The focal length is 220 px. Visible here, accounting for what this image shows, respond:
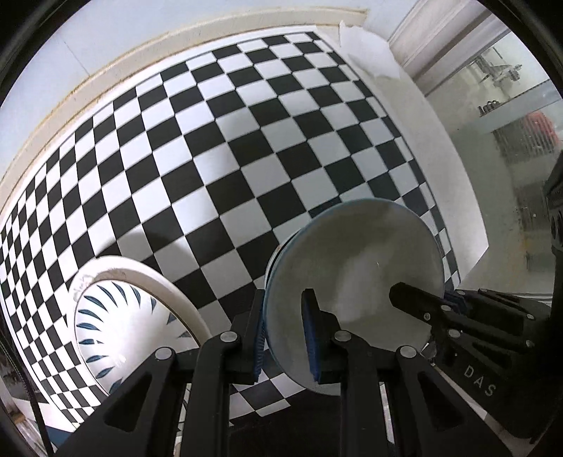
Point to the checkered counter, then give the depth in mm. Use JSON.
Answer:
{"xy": [218, 147], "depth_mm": 221}

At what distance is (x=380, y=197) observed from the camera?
0.802 feet

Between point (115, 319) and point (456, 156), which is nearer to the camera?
point (115, 319)

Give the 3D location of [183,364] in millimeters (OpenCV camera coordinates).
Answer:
(-36, 46, 63)

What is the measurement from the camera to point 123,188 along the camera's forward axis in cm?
20.2

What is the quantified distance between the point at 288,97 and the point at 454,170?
0.993 ft

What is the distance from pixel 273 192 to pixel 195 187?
0.086m

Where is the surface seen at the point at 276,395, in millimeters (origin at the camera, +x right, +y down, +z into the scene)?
(-8, 191, 212)

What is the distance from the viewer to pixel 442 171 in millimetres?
268

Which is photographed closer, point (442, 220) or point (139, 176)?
point (139, 176)

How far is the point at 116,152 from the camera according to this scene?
0.660 ft

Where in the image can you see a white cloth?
[369, 52]

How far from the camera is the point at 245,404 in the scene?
206 mm

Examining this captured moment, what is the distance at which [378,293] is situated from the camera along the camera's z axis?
13.4 cm

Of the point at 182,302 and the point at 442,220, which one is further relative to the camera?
the point at 442,220

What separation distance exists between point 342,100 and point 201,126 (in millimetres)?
193

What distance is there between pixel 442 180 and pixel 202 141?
352 millimetres

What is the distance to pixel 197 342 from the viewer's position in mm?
159

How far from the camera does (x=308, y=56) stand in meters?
0.247
